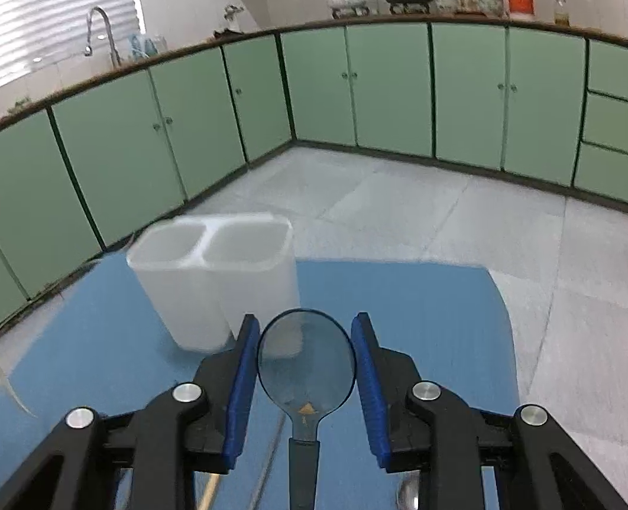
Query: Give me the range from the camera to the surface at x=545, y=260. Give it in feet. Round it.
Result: 4 ft
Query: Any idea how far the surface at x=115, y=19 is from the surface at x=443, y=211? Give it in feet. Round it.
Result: 7 ft
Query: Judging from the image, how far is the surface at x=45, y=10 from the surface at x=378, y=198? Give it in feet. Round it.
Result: 7 ft
